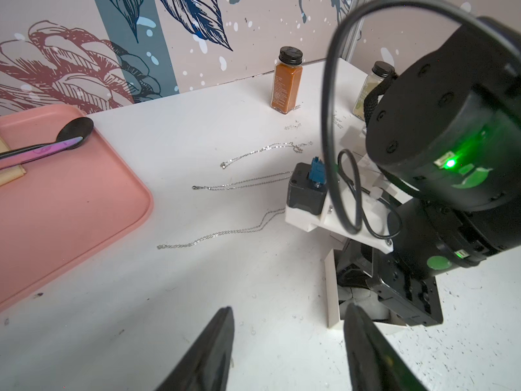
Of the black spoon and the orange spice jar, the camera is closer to the black spoon.
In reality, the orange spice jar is five centimetres wide.
